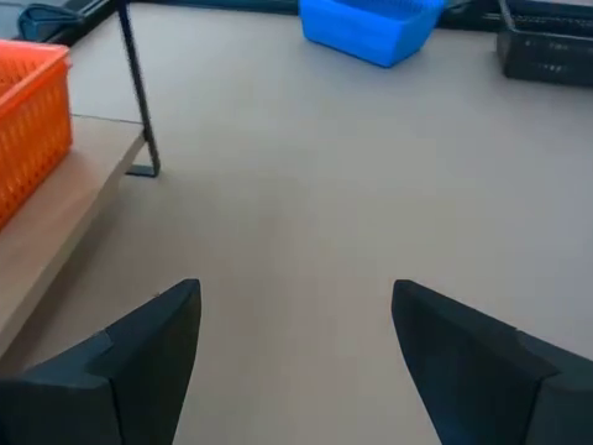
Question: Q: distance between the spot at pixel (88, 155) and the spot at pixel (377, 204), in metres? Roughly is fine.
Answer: Around 0.22 m.

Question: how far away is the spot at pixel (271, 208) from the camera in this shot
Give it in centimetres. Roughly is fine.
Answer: Estimated at 31 cm.

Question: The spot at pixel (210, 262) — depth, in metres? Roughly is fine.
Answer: That's 0.27 m.

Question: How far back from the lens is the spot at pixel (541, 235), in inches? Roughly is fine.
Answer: 12 in from the camera.

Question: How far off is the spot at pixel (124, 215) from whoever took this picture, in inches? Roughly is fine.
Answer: About 12 in.

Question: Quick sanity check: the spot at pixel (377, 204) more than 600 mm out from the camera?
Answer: No.

